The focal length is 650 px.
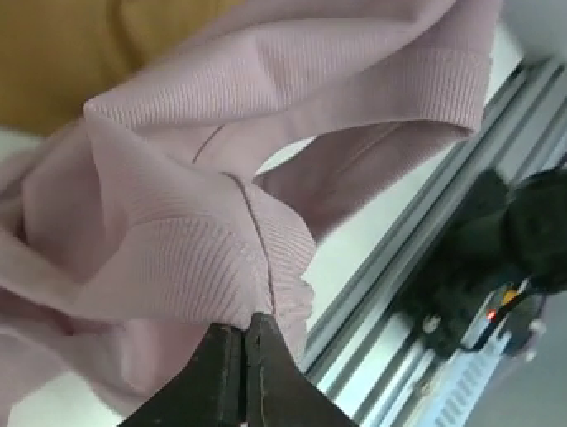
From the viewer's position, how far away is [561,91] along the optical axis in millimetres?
755

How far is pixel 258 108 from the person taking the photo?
20.0 centimetres

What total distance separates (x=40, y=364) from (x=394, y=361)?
0.283 m

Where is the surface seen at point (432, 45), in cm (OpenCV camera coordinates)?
(4.8, -5.5, 21.7)

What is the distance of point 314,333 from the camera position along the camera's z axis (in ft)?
1.607

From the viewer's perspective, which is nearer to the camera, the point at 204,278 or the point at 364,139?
the point at 204,278

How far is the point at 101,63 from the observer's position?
0.411 m

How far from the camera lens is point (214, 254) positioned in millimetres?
159

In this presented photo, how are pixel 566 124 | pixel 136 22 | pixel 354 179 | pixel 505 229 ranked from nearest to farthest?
pixel 354 179 < pixel 136 22 < pixel 505 229 < pixel 566 124

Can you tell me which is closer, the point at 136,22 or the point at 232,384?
the point at 232,384

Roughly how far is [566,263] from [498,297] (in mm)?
107

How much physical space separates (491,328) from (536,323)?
68mm

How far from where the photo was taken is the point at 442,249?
57.6 cm

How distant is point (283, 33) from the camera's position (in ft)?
0.640

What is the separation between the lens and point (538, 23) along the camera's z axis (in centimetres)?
75.4

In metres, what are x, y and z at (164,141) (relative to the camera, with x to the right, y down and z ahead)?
(-0.038, -0.023, 0.205)

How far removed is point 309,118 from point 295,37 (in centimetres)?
3.9

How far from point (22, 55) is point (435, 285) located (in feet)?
1.207

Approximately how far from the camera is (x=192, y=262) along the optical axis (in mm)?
158

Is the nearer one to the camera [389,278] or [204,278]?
[204,278]

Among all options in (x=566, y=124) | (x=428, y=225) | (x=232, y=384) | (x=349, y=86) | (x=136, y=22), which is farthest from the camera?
(x=566, y=124)

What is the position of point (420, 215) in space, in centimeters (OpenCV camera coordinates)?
(12.1, 0.3, 58.6)

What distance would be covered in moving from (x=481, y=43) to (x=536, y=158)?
0.518 meters
